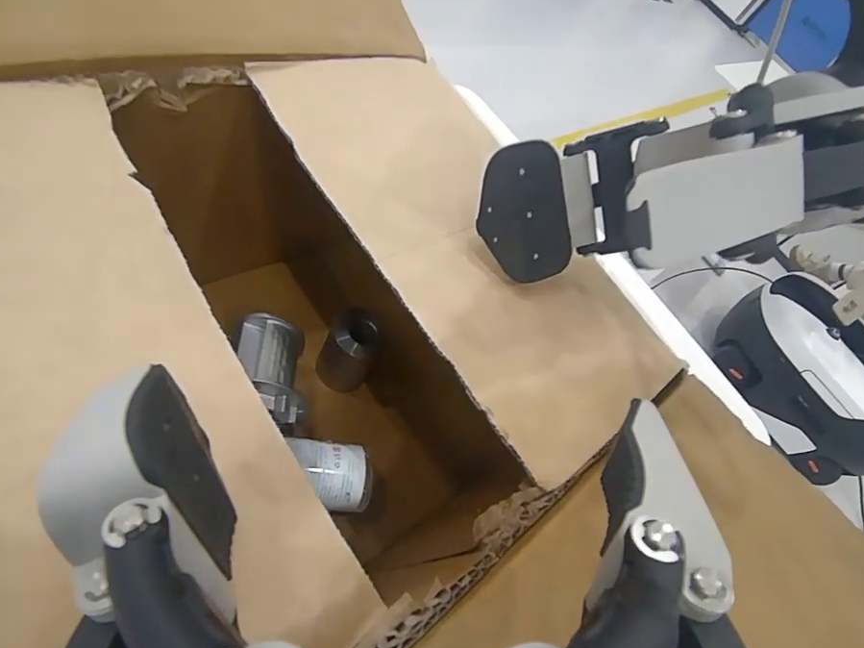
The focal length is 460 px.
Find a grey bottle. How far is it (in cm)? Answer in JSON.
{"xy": [269, 353], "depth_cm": 27.2}
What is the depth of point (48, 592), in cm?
10.7
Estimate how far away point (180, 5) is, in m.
0.191
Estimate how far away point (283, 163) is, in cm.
27.2
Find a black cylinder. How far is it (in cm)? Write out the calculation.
Position in the image: (347, 350)
Edges: (326, 340), (373, 361)
Size in pixels = √((373 − 326)² + (361 − 340)²) = 51 px
Real size ≈ 3.3 cm
Depth = focal length × real size ÷ size in pixels = 460 × 3.3 ÷ 51 = 29.8 cm
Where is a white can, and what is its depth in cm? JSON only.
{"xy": [334, 474], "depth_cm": 25.2}
